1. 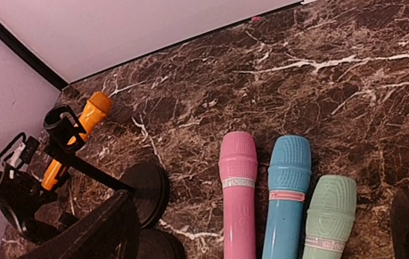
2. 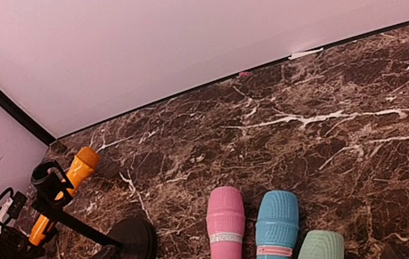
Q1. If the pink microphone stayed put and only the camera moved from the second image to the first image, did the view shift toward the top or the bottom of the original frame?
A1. The bottom

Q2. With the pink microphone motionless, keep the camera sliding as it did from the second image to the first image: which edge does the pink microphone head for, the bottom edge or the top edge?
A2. The top edge

